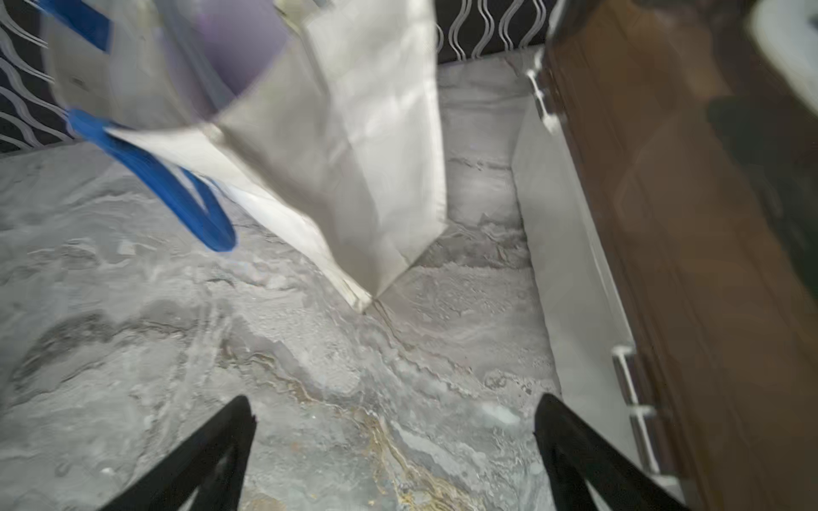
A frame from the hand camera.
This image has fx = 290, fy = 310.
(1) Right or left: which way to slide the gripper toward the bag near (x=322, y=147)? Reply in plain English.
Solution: With the gripper as reference, the bag sits to the left.
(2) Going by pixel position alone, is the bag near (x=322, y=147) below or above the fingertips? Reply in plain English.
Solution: In the 2D image, the bag near (x=322, y=147) is above the fingertips.
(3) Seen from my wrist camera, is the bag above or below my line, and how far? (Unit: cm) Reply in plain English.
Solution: The up/down move of the end effector in its own frame that lines it up with the bag is 6.2cm up.
